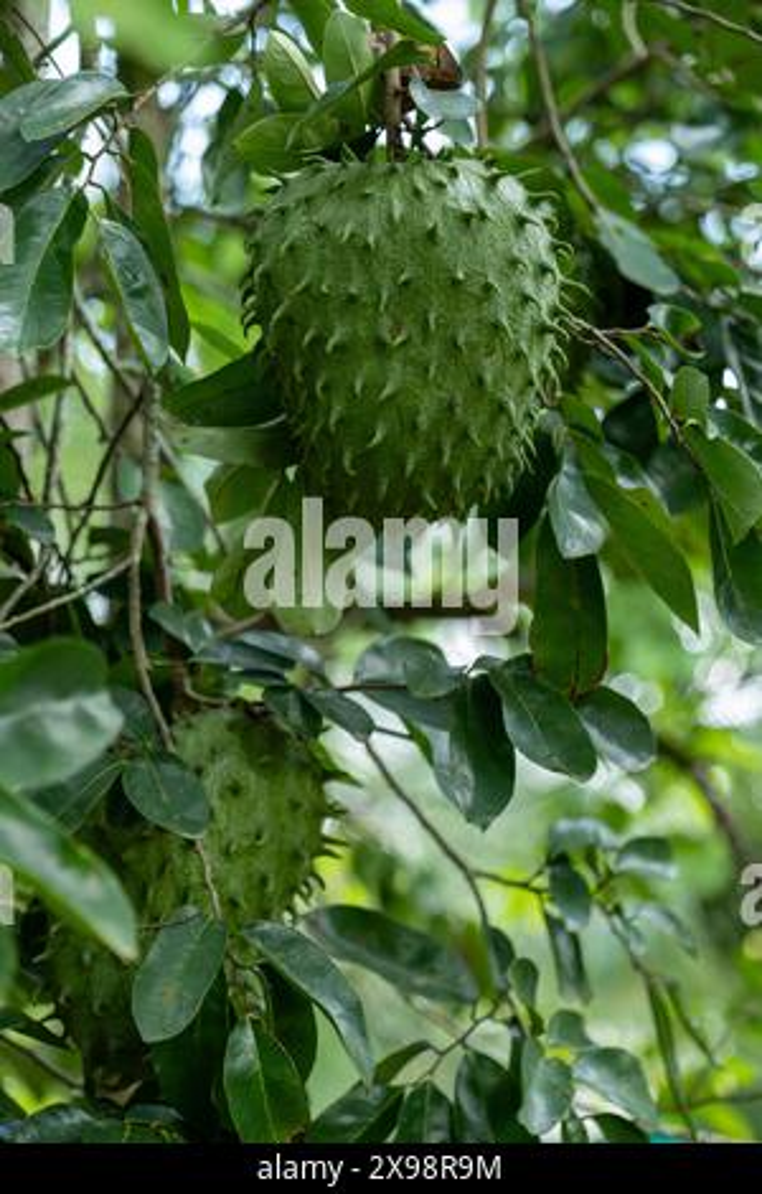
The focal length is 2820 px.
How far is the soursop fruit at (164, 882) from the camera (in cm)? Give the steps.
Endpoints: (308, 744), (72, 1029)
Real size ≈ 18.3 cm
Size in the image = √((308 - 72)² + (1029 - 744)²) = 370 px
Distance = focal length × real size / size in the image = 2820 × 18.3 / 370 = 139.5 cm
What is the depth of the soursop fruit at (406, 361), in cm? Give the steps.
Endpoints: (406, 157), (406, 517)
Real size ≈ 16.3 cm
Size in the image = 517 - 157 = 360 px
Distance = focal length × real size / size in the image = 2820 × 16.3 / 360 = 127.7 cm
